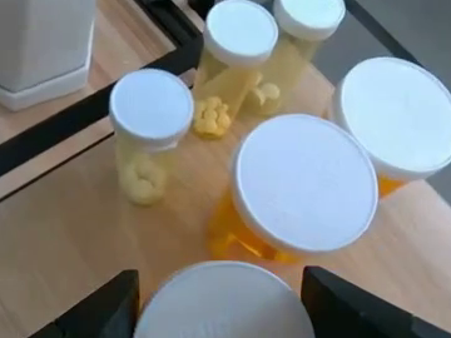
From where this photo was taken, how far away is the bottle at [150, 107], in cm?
13 cm
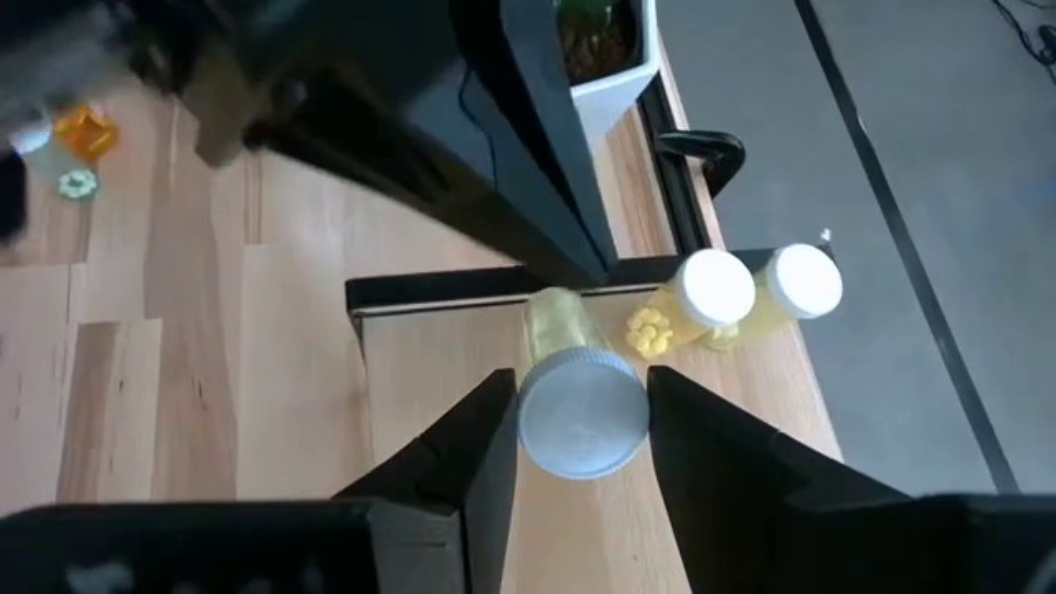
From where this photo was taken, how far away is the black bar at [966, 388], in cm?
148 cm
